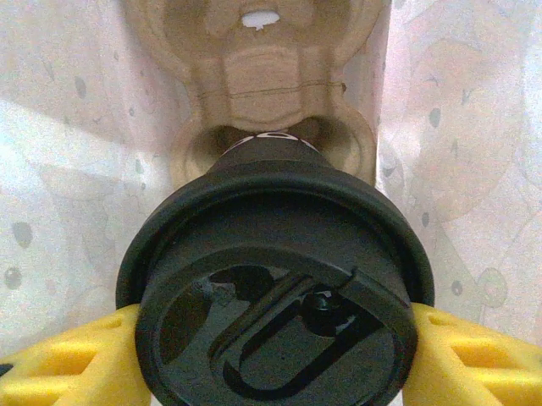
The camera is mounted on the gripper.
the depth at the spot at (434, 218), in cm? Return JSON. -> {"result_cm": 13.1}
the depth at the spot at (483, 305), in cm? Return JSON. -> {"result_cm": 10.6}
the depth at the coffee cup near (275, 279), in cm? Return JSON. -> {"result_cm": 7.1}
